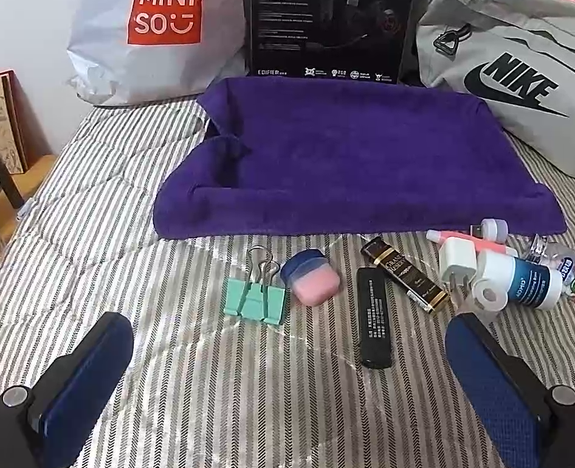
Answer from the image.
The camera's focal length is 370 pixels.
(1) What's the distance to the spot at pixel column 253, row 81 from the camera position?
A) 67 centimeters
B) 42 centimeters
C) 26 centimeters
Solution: B)
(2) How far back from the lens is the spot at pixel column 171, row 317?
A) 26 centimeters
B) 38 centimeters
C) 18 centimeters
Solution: A)
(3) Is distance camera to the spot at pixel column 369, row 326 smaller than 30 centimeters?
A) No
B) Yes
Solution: B)
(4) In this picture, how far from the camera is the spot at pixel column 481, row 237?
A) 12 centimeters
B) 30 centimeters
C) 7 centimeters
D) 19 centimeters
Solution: B)
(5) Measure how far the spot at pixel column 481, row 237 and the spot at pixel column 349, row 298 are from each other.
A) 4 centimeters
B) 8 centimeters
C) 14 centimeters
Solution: C)
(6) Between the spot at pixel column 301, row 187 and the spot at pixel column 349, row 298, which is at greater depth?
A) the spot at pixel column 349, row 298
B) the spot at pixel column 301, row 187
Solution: B)
